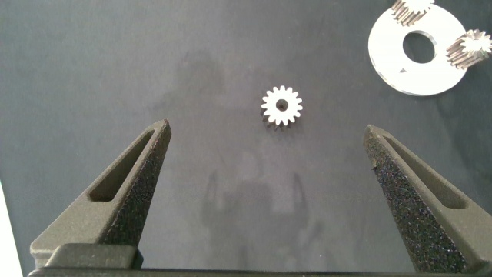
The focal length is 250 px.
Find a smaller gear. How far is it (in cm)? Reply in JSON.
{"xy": [280, 108], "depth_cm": 32.7}
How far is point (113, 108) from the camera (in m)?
0.335
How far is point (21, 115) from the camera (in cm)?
33.3
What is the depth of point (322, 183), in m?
0.323
